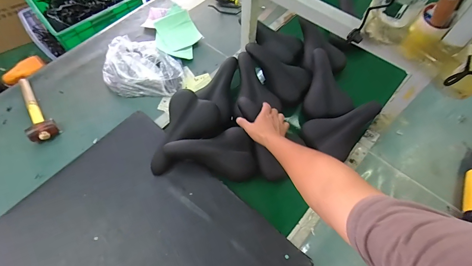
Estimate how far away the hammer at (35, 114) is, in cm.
91.3
